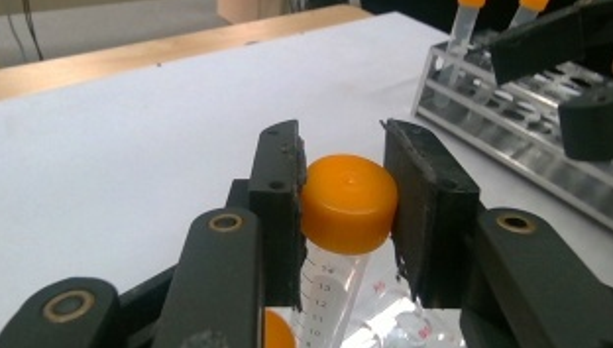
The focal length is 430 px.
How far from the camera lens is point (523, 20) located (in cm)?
36.7

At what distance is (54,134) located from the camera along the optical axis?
0.34 metres

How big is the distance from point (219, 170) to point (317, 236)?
24.7cm

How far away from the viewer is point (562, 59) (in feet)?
0.64

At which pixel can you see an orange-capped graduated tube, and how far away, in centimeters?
(344,219), 8.6 centimeters

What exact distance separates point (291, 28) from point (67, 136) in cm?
37.7

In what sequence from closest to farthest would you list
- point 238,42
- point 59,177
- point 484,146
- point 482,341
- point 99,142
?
point 482,341, point 59,177, point 99,142, point 484,146, point 238,42

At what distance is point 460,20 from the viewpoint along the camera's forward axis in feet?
1.17

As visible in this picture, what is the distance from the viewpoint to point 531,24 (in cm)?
19.1

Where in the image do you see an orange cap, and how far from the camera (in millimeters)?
(350, 189), 88 millimeters

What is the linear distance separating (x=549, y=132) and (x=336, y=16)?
427mm

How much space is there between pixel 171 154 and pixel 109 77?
0.14 metres

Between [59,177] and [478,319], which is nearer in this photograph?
[478,319]

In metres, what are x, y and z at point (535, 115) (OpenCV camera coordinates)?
(0.193, -0.050, 0.360)

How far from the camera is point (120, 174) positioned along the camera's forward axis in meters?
0.31

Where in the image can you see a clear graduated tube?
(329, 293)

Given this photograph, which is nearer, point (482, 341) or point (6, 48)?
point (482, 341)

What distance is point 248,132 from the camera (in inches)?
14.55

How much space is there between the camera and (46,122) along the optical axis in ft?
1.14

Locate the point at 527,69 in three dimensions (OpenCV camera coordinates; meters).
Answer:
(0.105, -0.049, 0.201)
